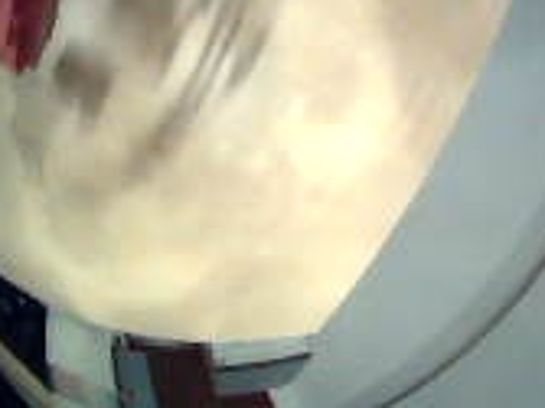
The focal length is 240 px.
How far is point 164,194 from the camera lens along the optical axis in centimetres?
17.8

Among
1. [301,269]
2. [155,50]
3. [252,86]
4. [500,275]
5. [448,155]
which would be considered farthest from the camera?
[448,155]

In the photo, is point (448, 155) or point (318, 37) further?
point (448, 155)

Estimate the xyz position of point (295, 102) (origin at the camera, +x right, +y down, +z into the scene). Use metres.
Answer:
(0.013, -0.065, 0.154)

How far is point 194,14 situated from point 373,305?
0.94m

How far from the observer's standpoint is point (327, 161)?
19.1 centimetres

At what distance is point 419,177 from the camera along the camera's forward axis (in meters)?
0.24

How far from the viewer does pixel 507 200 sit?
444 mm

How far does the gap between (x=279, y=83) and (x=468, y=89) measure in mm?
208

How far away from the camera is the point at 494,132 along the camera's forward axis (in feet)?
1.48

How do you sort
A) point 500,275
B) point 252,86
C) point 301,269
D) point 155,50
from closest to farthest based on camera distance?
point 155,50, point 252,86, point 301,269, point 500,275

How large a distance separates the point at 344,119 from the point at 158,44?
0.13 metres

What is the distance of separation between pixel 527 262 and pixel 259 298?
607mm

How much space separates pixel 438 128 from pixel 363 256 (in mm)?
175

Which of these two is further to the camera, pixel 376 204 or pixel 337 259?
pixel 337 259

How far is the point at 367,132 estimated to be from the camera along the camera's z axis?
7.18 inches

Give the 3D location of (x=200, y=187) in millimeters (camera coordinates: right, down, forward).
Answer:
(-50, -9, 181)

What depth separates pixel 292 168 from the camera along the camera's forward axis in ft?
0.61

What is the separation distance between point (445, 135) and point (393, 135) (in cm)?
8.0

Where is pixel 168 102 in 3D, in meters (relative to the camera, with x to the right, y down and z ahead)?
(-0.065, -0.054, 0.139)

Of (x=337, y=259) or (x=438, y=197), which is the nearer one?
(x=337, y=259)

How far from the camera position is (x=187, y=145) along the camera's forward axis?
6.24 inches

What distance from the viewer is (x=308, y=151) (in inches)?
7.13
